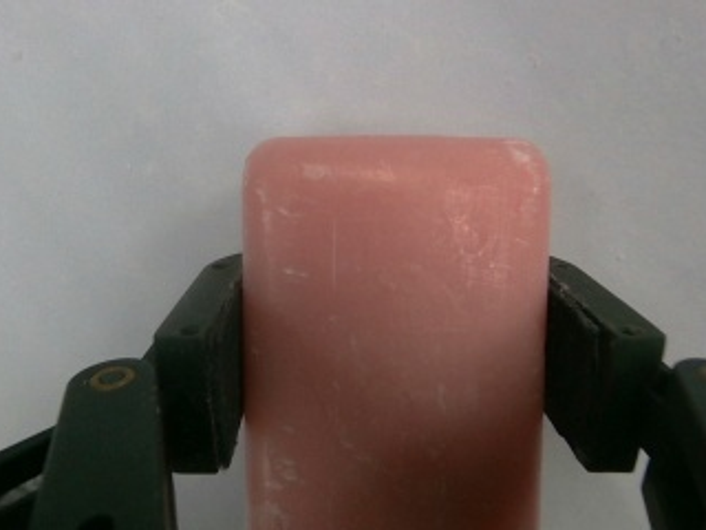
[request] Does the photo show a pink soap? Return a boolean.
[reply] True
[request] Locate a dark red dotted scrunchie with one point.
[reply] Not in frame.
